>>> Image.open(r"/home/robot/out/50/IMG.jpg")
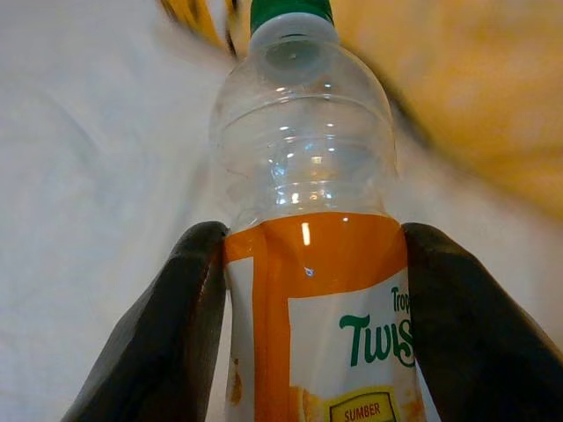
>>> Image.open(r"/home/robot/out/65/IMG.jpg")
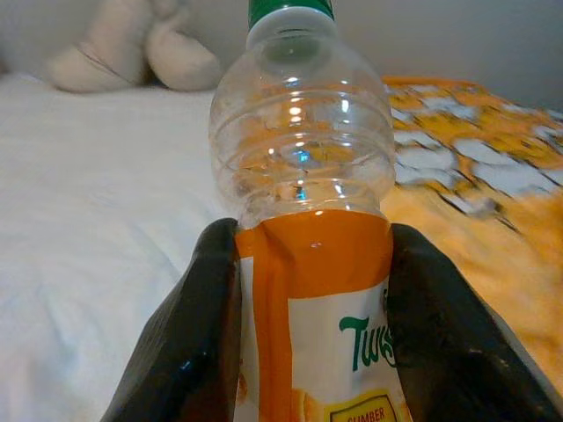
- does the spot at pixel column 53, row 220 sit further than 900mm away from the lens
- No.
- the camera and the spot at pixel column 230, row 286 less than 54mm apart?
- No.
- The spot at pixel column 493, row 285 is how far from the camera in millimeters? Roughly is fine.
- ~278mm.
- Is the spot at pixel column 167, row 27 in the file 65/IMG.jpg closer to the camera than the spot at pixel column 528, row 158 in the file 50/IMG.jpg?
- No.
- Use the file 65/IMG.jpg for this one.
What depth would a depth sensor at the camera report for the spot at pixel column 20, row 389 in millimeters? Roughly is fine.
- ~229mm.
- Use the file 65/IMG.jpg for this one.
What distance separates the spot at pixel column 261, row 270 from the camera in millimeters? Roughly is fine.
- ~79mm.
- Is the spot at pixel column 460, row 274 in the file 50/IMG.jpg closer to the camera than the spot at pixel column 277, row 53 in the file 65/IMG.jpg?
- Yes.
